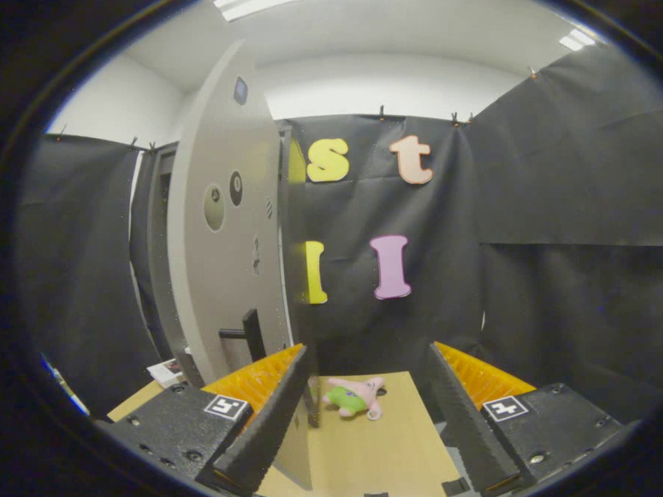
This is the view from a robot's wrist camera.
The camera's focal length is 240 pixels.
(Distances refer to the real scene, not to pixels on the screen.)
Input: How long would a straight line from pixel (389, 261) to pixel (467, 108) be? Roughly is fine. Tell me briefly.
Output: Around 1.13 metres.
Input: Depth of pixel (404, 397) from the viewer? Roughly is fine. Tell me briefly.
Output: I'd say 0.79 metres.
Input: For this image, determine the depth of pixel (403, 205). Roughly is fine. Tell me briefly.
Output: It's roughly 1.09 metres from the lens.
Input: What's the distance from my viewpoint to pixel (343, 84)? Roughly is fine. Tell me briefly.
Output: It's about 1.09 metres away.
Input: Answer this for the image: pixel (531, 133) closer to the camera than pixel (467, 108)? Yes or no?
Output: yes
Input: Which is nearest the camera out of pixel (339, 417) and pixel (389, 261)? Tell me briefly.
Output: The closer one is pixel (339, 417).
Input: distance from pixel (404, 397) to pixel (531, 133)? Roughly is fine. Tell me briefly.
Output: The distance is about 1.32 metres.
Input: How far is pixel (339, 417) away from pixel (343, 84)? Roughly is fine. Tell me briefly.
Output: roughly 1.87 metres
